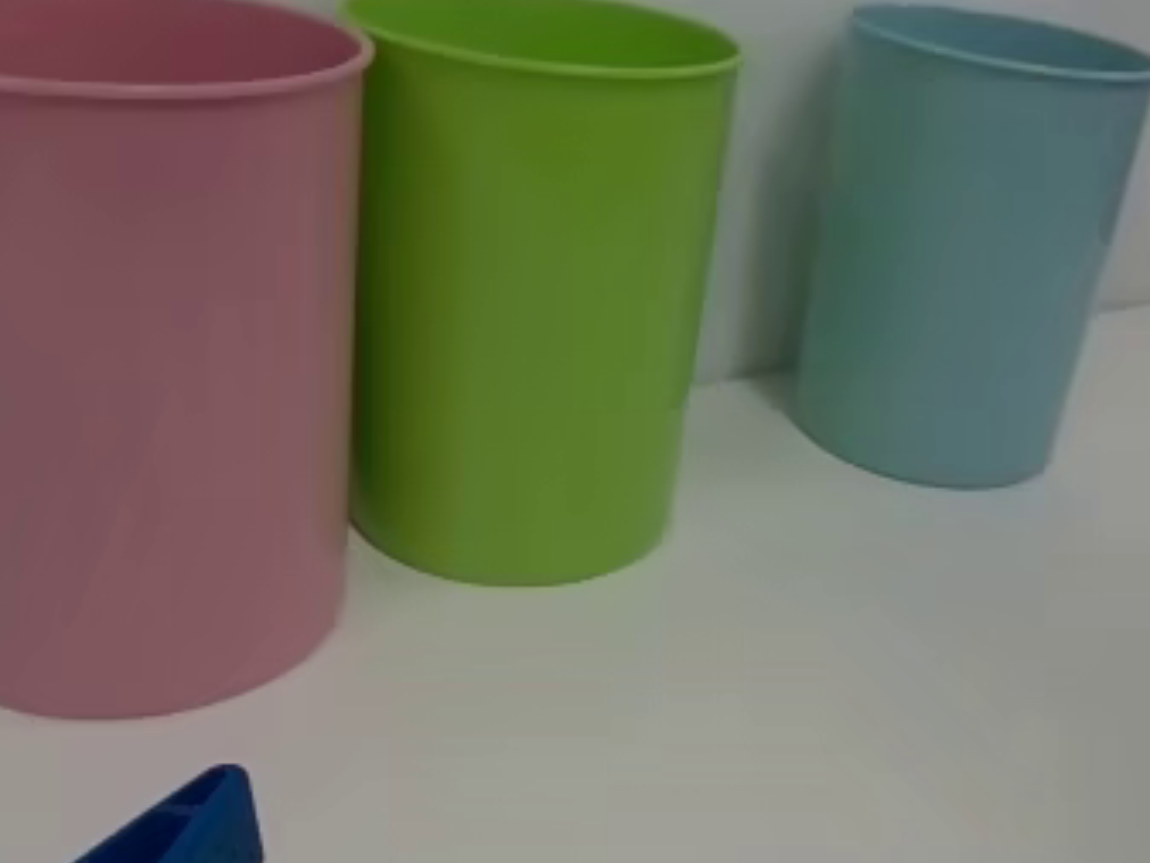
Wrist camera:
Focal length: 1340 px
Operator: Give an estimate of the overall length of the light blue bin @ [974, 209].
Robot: Approximately 10.0 inches.
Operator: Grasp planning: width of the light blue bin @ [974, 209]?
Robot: Looks like 5.5 inches.
